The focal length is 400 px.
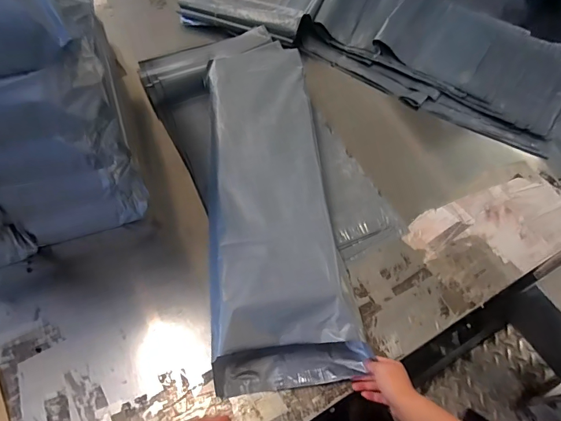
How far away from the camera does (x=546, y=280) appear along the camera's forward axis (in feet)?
2.459

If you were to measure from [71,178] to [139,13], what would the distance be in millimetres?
753

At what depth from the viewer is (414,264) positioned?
83.6 centimetres

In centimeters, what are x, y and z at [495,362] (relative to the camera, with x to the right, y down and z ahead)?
(54.9, 38.9, 103.2)

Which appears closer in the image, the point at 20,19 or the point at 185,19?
the point at 20,19

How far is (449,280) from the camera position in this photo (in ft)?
2.689

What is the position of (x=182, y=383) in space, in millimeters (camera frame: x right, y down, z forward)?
(-172, 303, 710)

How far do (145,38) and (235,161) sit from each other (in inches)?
25.03

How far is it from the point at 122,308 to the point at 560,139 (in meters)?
1.657

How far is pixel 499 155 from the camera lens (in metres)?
1.002

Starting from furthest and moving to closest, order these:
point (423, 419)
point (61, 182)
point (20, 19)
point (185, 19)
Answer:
1. point (185, 19)
2. point (61, 182)
3. point (423, 419)
4. point (20, 19)

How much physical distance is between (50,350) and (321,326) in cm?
49.5

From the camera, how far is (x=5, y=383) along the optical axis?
0.706 meters

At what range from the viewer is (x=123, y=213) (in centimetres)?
82.6

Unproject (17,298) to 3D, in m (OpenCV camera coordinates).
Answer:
(-0.511, 0.171, 0.785)

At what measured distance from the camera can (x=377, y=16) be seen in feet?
4.066

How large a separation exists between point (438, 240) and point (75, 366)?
745 mm

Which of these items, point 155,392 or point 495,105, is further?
point 495,105

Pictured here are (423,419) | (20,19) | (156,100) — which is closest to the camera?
(20,19)

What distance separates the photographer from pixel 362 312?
78.0cm

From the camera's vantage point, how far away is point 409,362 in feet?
5.023

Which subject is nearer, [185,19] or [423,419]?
[423,419]

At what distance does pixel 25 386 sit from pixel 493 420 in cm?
101.1
